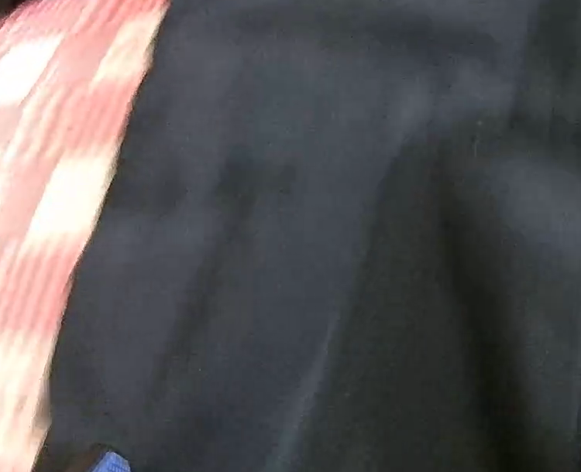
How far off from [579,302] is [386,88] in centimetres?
6.3

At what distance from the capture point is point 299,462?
0.309 ft

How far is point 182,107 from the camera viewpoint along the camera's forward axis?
0.136m

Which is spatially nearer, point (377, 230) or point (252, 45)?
point (377, 230)

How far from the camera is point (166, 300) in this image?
0.372 ft

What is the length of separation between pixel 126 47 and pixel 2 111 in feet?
0.226

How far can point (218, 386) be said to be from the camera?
103mm

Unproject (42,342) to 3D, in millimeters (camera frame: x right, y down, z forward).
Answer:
(-82, 33, 176)

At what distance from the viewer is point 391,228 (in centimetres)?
11.0

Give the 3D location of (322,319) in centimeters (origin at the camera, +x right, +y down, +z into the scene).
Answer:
(0.6, 1.5, 10.6)

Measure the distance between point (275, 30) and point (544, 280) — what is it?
0.089 m

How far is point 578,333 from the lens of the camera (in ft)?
0.289

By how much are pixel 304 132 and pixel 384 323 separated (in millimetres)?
46

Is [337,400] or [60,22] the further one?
[60,22]

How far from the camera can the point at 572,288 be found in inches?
3.61

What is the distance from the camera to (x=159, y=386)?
4.12 inches
